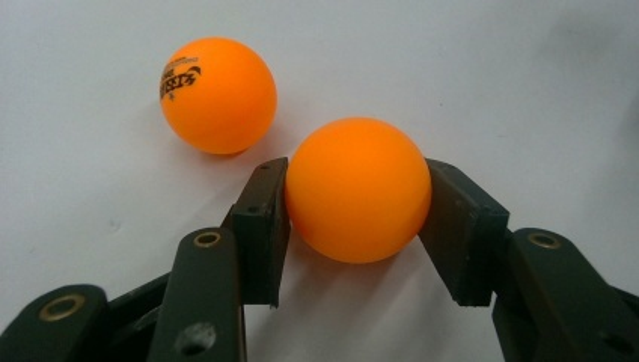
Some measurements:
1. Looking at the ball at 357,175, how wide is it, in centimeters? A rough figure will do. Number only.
4
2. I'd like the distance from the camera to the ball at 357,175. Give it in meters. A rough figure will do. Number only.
0.07
